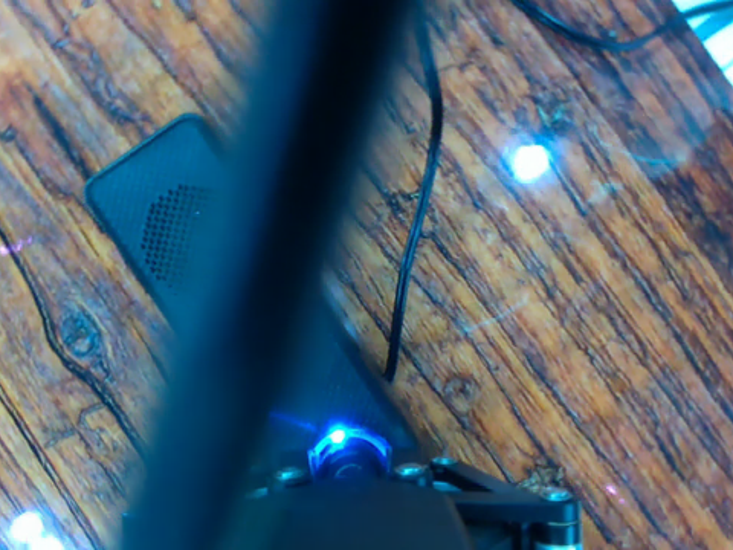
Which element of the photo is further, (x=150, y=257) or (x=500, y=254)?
(x=500, y=254)

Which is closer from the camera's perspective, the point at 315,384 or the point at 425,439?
the point at 315,384

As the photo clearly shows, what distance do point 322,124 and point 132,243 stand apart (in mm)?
107

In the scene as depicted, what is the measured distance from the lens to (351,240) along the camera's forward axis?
1.082ft

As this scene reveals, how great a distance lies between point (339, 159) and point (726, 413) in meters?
0.221

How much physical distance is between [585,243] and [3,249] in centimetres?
27.8

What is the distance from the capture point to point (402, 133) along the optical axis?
1.074ft

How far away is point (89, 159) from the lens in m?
0.329

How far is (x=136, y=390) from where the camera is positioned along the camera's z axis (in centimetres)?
33.3

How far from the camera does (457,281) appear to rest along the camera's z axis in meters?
0.331

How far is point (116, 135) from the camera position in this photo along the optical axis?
328 mm

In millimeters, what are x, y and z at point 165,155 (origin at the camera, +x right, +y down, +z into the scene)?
(-79, -47, 271)

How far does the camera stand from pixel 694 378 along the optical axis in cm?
33.3

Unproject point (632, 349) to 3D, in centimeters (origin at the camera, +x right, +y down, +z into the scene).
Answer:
(12.7, 3.5, 33.2)

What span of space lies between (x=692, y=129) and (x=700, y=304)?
83mm

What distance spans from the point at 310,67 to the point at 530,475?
0.220 meters

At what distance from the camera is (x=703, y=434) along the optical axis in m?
0.334

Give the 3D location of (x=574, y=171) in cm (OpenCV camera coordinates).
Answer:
(9.8, -4.8, 32.7)

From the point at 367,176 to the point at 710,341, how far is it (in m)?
0.182

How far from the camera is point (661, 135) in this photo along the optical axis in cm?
32.8

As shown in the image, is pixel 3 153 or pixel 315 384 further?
pixel 3 153
